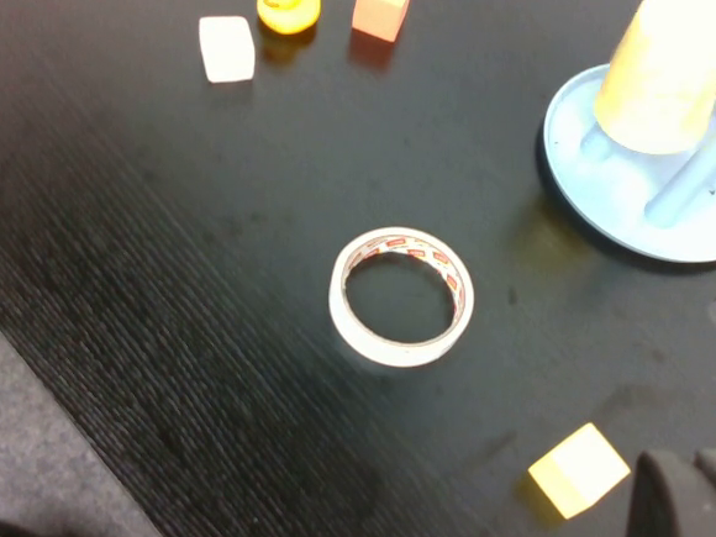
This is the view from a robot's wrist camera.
the yellow cube span across:
0.047 meters
point-to-point distance the yellow cube at (577, 468)–the cup stand at (640, 228):
0.223 meters
the yellow cube depth (from camera):
0.423 meters
